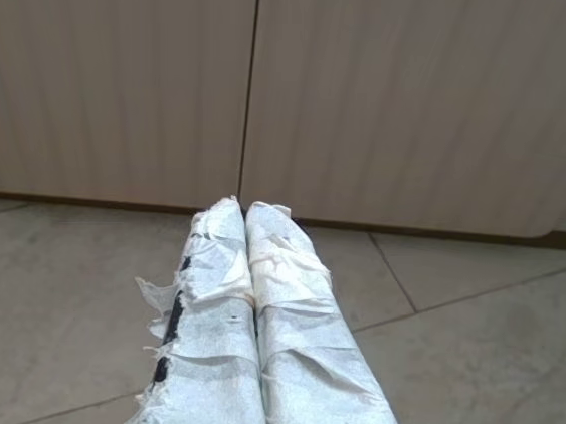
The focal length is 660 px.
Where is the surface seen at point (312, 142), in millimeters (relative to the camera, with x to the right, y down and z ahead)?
(32, -84, 829)

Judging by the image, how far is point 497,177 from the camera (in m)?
0.872

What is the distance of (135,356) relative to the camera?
32.17 inches

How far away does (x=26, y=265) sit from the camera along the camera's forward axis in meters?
0.888

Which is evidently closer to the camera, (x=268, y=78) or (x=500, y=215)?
(x=268, y=78)

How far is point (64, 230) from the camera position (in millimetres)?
938

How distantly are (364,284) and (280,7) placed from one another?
1.366 ft

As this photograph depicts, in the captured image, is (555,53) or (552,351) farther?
(552,351)

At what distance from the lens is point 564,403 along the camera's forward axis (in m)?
0.854

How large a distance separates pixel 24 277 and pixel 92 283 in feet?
0.320

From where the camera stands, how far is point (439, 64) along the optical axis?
0.739 m

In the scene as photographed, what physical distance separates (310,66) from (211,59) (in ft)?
0.354

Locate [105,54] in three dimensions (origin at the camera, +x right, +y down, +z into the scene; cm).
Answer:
(-19.9, -17.4, 72.5)

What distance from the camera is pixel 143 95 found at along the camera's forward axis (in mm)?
772

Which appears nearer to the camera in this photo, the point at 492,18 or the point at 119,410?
the point at 492,18

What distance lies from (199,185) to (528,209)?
1.426 feet

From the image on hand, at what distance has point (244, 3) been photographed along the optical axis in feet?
2.232
